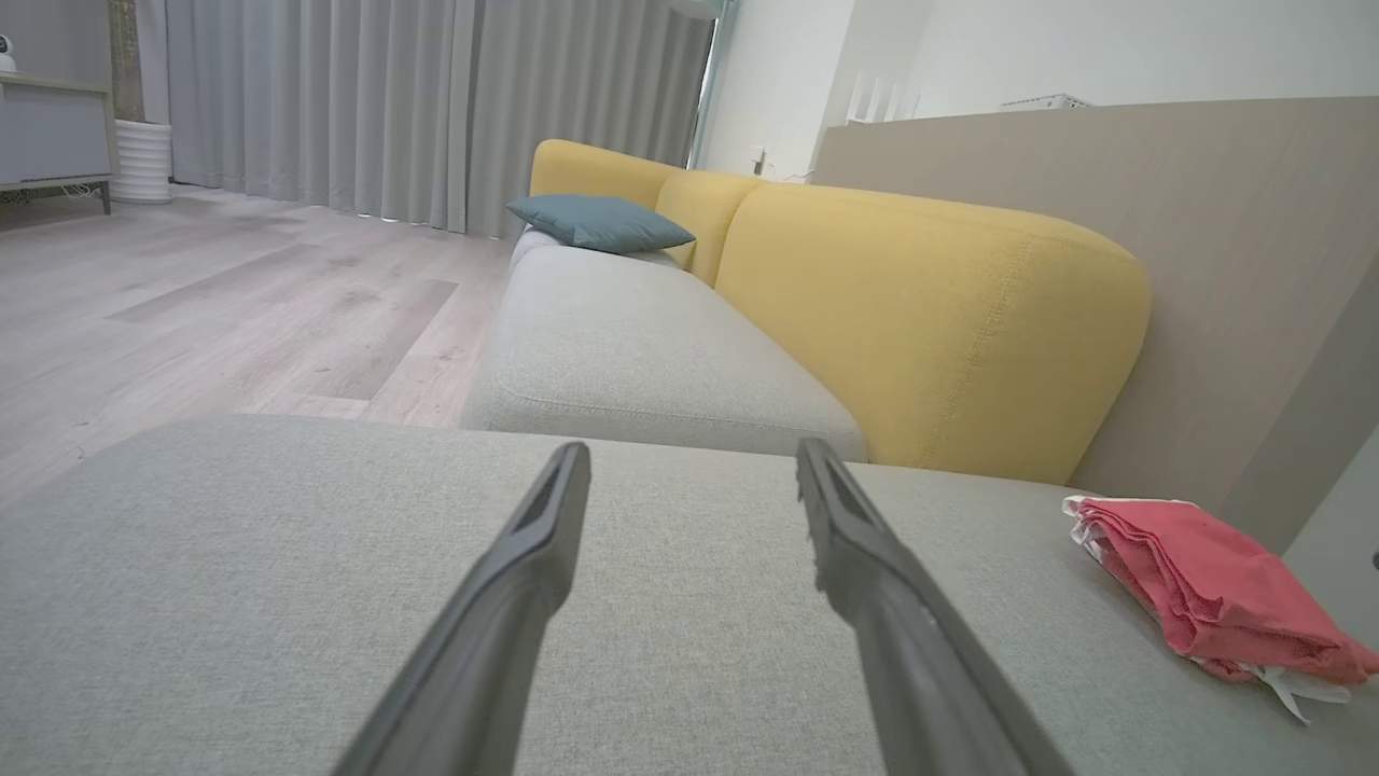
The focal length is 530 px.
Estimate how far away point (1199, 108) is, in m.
0.703
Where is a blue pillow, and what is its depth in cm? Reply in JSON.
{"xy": [606, 224], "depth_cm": 166.0}
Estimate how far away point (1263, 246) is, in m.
0.626
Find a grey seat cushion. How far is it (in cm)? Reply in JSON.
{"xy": [625, 359], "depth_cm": 73.6}
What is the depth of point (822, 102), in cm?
180.7
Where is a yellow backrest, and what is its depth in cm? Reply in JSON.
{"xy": [960, 310], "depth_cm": 69.8}
